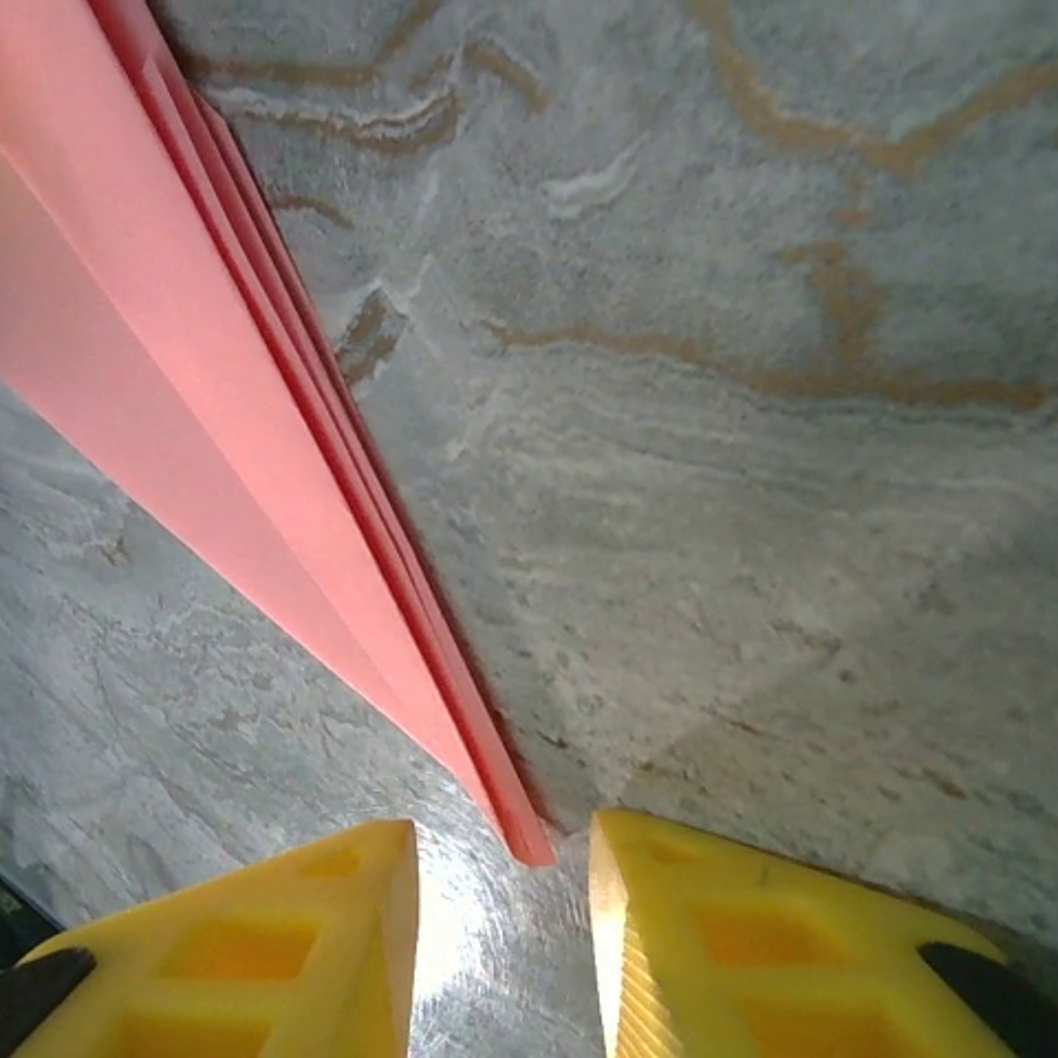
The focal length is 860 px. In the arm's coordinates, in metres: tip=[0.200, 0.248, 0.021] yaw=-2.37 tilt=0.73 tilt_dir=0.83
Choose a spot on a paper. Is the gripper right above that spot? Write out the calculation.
Paper: at (89, 225)
Where the gripper would land: (547, 818)
Offset right in the image ~ -0.072 m
Offset up in the image ~ 0.060 m
Image right, in the arm's axes = (cos(yaw), sin(yaw)) = (cos(-2.37), sin(-2.37)) = (-0.717, -0.697)
Image up, in the arm's axes = (-sin(yaw), cos(yaw)) = (0.697, -0.717)
Move = offset right * image right + offset up * image up = -0.072 * (-0.717, -0.697) + 0.060 * (0.697, -0.717) = (0.093, 0.007) m
New position = tip + move = (0.200, 0.248) + (0.093, 0.007) = (0.293, 0.255) m
Distance to move = sqrt(0.093**2 + 0.007**2) = 0.093 m
Lined up (within 0.02 m)? 0.093 >= 0.02, so no
